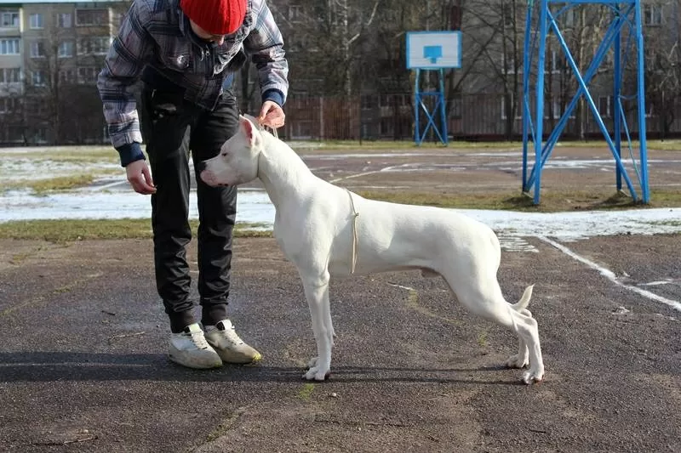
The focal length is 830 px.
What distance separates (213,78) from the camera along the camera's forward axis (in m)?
4.44

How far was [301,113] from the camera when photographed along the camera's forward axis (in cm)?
4391

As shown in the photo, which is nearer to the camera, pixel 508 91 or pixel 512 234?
pixel 512 234

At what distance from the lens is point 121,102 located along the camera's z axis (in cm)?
437

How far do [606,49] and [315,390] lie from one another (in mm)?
8858

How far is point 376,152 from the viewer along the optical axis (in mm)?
29078

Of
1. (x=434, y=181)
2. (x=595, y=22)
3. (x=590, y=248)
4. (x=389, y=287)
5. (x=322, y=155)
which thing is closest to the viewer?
(x=389, y=287)

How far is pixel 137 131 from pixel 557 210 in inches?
302

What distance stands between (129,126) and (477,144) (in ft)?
112

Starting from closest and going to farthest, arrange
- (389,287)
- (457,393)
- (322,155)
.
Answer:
(457,393) → (389,287) → (322,155)

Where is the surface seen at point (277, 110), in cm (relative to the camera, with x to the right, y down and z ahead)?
(-35, -63, 451)

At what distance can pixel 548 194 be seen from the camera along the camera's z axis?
42.4ft

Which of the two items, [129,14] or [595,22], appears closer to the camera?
[129,14]

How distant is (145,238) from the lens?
30.0 ft

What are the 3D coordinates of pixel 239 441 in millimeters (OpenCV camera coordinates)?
(-407, 868, 3336)

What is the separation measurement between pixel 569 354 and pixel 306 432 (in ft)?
6.00

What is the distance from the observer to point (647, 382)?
407 cm

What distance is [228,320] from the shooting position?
4789 mm

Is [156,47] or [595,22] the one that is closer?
[156,47]

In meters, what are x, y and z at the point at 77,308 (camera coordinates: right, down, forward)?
(-1.87, 0.58, 5.87)

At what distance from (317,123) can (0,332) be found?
38998 millimetres

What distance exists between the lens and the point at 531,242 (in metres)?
8.48

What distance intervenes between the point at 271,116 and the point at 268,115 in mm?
19
